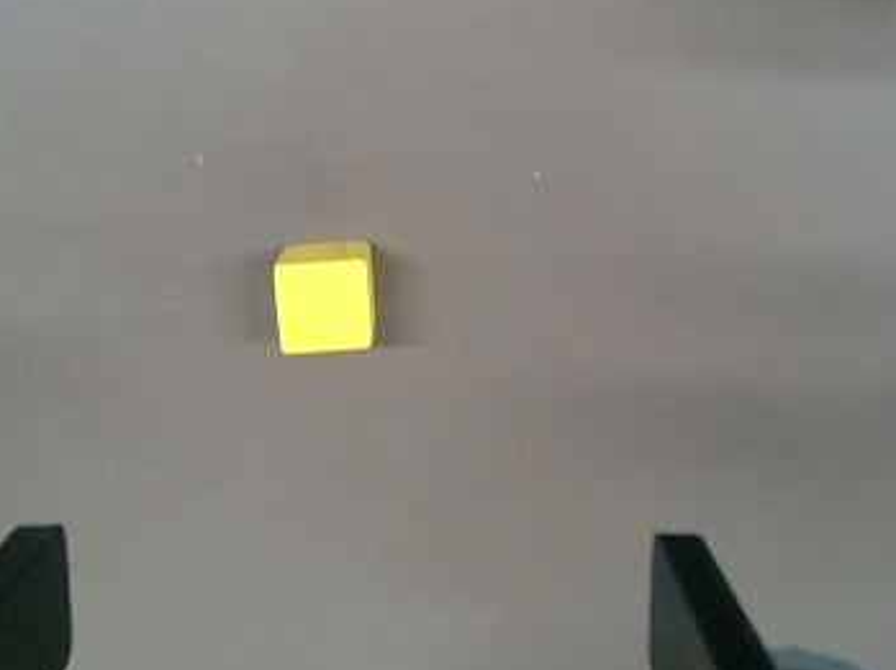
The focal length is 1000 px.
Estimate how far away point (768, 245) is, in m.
0.57
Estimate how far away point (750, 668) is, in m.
0.11
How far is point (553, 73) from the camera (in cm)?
55.4
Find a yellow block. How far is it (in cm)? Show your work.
Location: (322, 281)
Edges: (275, 297), (373, 297)
Apparent span = 373 − 275 = 98 px
Actual span ≈ 5.1 cm
Depth = focal length × actual span ÷ apparent span = 1000 × 5.1 ÷ 98 = 52.0 cm
